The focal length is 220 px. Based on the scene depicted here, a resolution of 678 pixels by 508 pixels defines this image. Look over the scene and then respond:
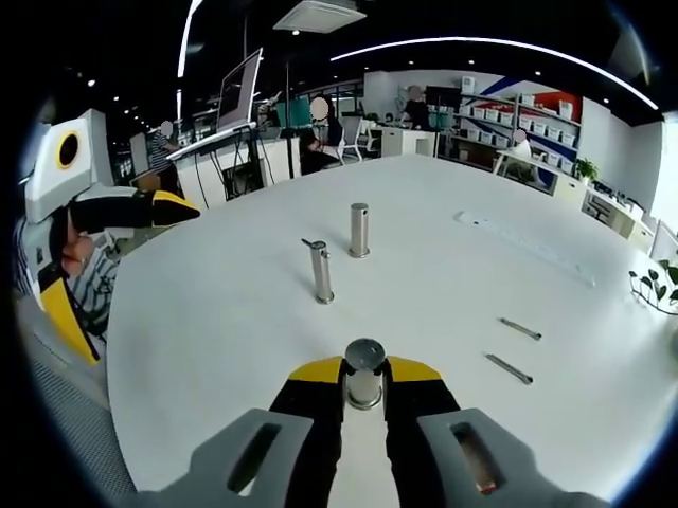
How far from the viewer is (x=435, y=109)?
316.3 cm

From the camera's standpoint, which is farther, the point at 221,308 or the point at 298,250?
the point at 298,250

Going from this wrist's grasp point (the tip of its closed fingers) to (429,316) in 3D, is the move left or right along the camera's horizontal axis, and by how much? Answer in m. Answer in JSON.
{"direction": "right", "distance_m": 0.069}

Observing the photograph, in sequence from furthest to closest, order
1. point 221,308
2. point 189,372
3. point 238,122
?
point 238,122 → point 221,308 → point 189,372

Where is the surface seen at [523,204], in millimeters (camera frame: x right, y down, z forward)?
(478, -154, 480)

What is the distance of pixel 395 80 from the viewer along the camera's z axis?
4.392m

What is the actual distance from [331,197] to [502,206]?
0.407 metres

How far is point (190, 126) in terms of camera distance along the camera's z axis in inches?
113.62

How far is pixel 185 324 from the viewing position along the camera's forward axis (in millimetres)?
182

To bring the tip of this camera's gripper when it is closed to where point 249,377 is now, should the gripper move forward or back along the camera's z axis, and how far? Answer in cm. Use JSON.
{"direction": "forward", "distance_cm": 2.1}

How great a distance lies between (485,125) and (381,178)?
5027mm

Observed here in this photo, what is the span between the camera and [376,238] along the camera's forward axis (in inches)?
12.41

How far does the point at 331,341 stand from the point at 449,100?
14.012 feet

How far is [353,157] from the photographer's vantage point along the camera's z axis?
248.7 cm

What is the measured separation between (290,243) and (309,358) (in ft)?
0.591

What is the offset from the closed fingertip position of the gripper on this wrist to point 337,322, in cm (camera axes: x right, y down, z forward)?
(-1.8, -0.5, 7.1)

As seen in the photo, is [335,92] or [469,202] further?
[335,92]

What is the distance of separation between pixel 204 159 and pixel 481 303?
215.6cm

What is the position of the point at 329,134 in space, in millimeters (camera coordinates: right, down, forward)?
(-244, -1353, 2159)

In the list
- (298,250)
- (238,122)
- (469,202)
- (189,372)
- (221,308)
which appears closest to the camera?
(189,372)

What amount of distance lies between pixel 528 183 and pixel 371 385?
13.954 ft

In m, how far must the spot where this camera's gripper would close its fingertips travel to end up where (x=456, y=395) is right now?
0.083

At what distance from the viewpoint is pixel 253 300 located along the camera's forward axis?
0.714 ft

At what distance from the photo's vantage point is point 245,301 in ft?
0.708

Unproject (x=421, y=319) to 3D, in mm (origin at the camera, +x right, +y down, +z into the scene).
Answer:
(64, 55, 197)

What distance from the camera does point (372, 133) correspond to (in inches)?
136.37

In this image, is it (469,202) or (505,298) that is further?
(469,202)
